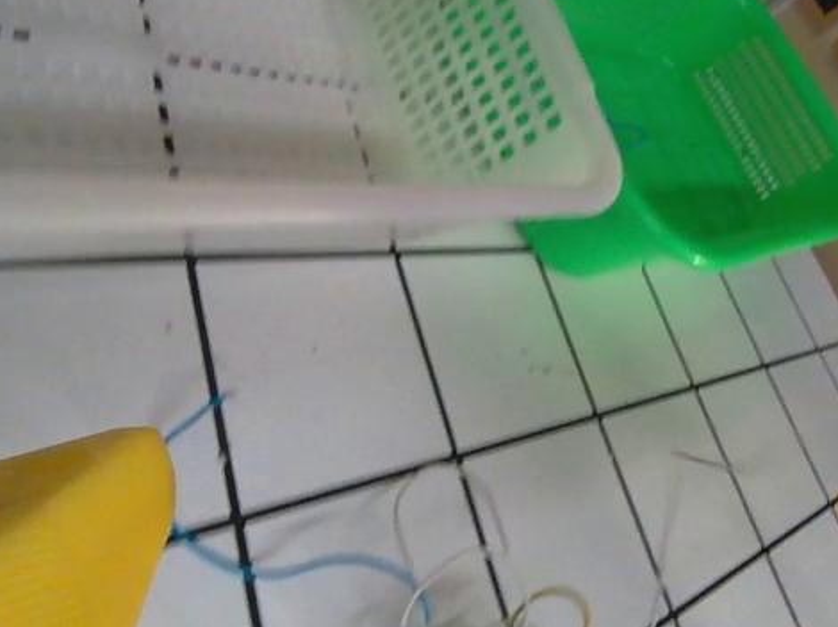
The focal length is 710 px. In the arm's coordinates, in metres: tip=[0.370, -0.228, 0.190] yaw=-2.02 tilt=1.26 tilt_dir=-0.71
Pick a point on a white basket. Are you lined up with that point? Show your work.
White basket: pixel (232, 0)
Going straight down, the gripper lands: below the image
Offset right in the image ≈ -0.038 m
Offset up in the image ≈ 0.275 m
Image right, in the arm's axes = (cos(yaw), sin(yaw)) = (cos(-2.02), sin(-2.02)) = (-0.434, -0.901)
Image up, in the arm's axes = (-sin(yaw), cos(yaw)) = (0.901, -0.434)
Move = offset right × image right + offset up × image up = -0.038 × (-0.434, -0.901) + 0.275 × (0.901, -0.434) = (0.264, -0.085) m
Goal = tip + move = (0.370, -0.228) + (0.264, -0.085) = (0.634, -0.313) m
Length of the move = √(0.264² + (-0.085)²) = 0.277 m
Lined up (within 0.02 m)? 0.277 ≥ 0.02, so no
